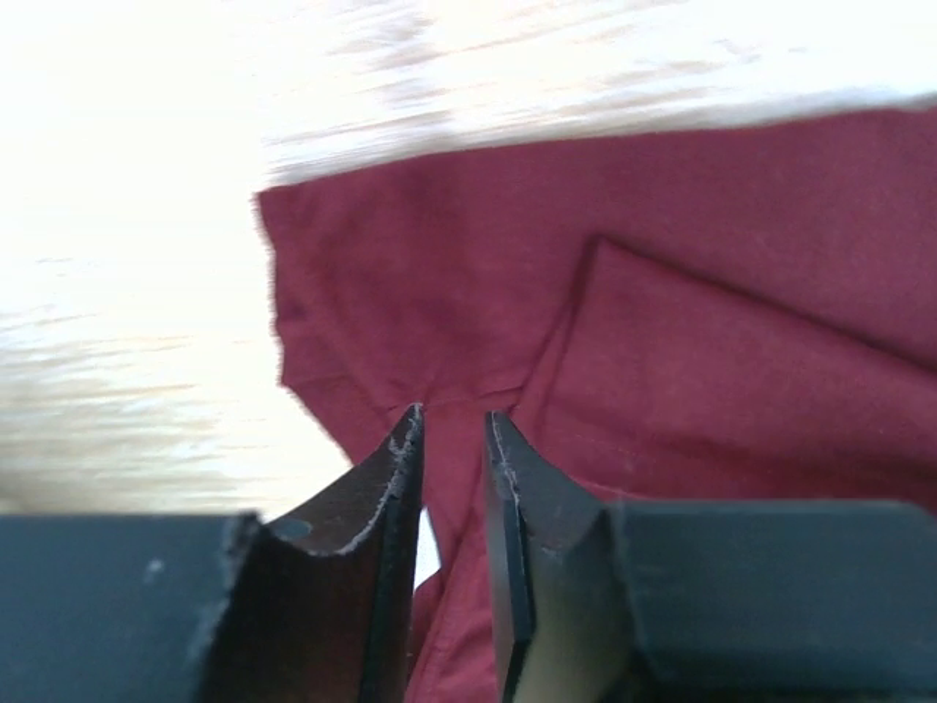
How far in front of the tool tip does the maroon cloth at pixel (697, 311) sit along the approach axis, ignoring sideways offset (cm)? 3.7
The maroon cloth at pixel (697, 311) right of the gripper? yes
